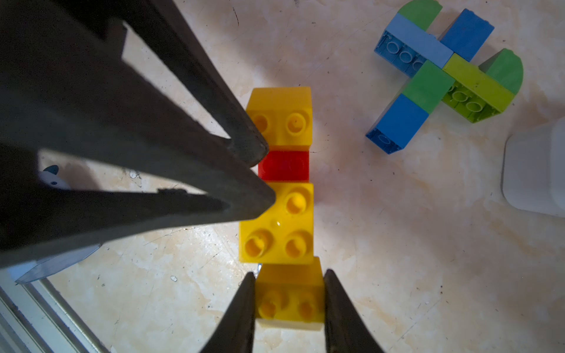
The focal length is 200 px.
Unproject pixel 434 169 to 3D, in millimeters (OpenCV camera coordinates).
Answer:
(157, -4, 207)

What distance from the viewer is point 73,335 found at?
22.4 centimetres

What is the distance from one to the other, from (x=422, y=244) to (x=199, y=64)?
0.790ft

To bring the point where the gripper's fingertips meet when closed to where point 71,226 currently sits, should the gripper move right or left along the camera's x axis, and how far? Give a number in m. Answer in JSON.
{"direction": "left", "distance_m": 0.054}

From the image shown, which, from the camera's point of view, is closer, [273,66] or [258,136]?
[258,136]

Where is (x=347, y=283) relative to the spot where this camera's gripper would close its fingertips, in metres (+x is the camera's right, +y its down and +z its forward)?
(0.065, 0.056, 0.111)

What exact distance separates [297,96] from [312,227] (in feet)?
0.204

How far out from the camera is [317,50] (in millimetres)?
227

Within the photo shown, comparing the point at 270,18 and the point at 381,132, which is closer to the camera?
the point at 381,132

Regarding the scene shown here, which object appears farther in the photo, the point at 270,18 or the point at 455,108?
the point at 270,18

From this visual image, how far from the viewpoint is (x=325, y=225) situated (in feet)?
0.695

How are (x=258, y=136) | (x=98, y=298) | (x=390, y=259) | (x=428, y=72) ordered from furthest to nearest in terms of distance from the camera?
(x=98, y=298) → (x=390, y=259) → (x=428, y=72) → (x=258, y=136)

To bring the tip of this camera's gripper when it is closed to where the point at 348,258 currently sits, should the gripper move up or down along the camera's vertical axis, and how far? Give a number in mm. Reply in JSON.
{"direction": "down", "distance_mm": 32}

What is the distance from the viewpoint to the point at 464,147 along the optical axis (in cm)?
20.6

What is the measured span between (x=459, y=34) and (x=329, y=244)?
225mm

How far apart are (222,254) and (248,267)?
0.032 meters

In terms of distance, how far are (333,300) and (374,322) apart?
0.565 ft

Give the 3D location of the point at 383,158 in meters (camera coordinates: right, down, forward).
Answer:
(0.106, -0.015, 0.212)

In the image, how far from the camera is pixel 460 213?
20.2cm

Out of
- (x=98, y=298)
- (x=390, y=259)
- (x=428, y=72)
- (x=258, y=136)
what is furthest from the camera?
(x=98, y=298)

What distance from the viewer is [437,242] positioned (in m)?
0.202

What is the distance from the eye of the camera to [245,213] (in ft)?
0.230

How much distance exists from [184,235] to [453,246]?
0.285 metres

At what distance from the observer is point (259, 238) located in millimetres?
82

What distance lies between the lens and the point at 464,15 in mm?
185

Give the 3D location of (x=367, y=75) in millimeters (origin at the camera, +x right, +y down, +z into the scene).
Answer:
(92, -101, 220)

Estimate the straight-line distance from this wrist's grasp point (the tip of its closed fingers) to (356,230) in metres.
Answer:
0.136
